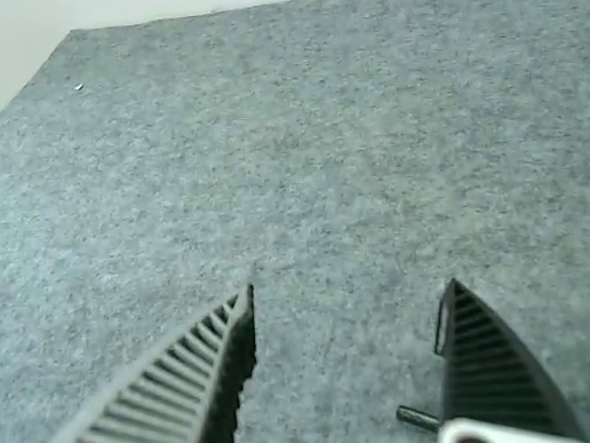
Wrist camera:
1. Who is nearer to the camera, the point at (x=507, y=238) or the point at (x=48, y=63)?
point at (x=507, y=238)
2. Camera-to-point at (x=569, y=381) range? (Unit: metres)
0.190
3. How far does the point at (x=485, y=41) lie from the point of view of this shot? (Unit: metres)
0.337
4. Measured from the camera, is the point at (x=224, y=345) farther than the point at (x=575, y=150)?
No
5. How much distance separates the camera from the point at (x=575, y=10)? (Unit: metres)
0.331
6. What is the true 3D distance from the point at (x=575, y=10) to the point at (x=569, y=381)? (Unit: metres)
0.256
